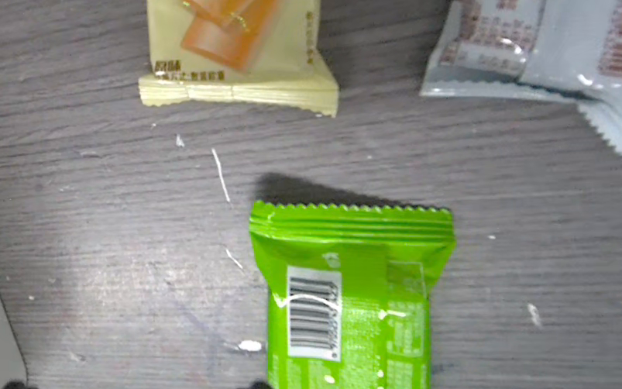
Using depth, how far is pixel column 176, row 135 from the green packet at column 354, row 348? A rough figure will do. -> 8cm
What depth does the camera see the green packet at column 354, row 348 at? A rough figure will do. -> 17cm
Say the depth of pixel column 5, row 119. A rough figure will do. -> 16cm
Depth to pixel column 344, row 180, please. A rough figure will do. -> 16cm
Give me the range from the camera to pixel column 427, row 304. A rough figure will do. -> 16cm
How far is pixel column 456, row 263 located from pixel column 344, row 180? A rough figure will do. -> 4cm
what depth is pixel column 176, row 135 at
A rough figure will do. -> 16cm
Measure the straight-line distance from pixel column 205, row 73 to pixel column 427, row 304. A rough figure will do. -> 8cm
